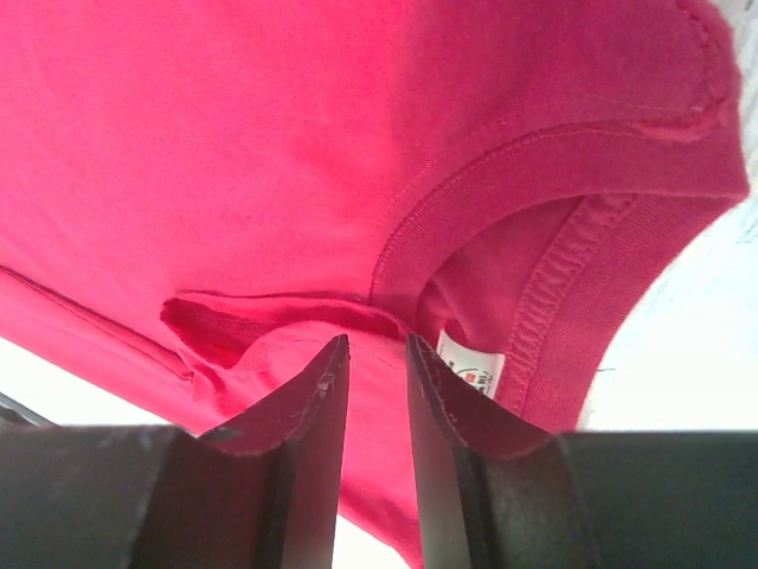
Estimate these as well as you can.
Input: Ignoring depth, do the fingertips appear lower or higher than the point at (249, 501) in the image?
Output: higher
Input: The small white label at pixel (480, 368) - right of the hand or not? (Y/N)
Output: Y
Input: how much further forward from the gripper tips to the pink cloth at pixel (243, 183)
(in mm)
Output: ~61 millimetres
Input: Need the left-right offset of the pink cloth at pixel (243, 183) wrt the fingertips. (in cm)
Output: 5.0 centimetres left
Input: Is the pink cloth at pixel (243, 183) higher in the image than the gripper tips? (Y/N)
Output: Y
